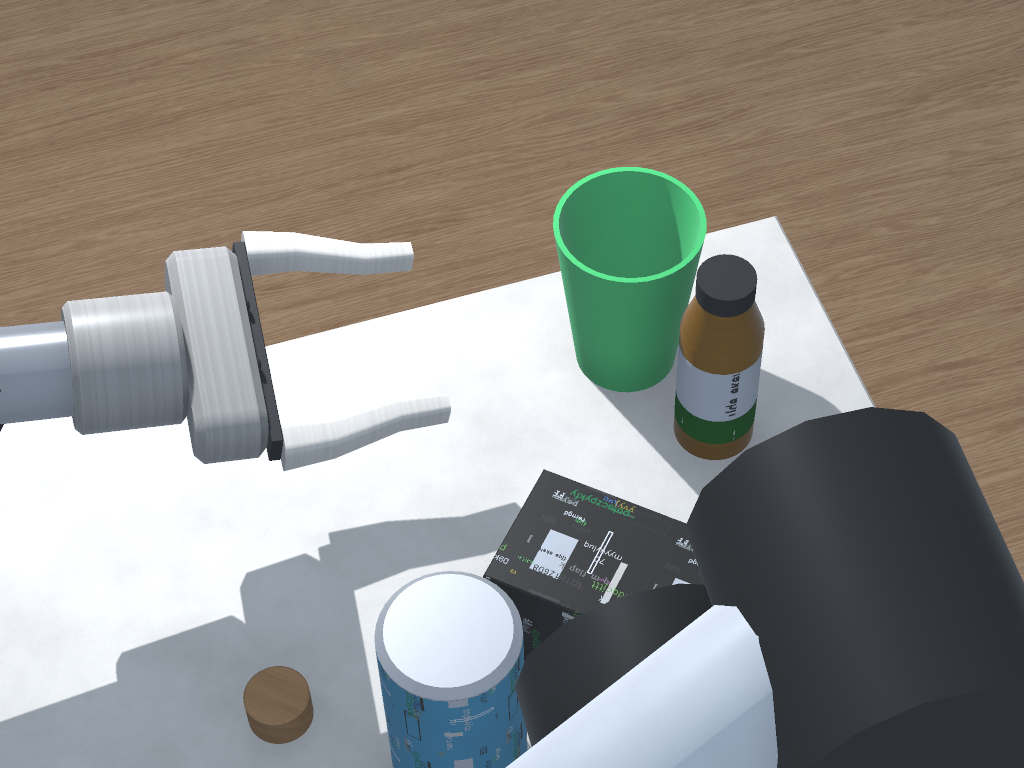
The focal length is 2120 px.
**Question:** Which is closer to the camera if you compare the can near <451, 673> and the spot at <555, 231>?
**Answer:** The can near <451, 673>.

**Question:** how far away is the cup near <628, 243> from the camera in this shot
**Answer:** About 1155 mm.

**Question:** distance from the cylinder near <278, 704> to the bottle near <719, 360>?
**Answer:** About 278 mm.

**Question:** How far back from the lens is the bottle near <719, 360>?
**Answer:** About 1067 mm.

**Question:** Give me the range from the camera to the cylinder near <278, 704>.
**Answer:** About 1030 mm.

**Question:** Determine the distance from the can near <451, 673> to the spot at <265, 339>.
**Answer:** About 1331 mm.

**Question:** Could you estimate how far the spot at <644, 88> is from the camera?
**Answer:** About 2431 mm.

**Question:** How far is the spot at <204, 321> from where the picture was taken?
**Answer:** About 1014 mm.

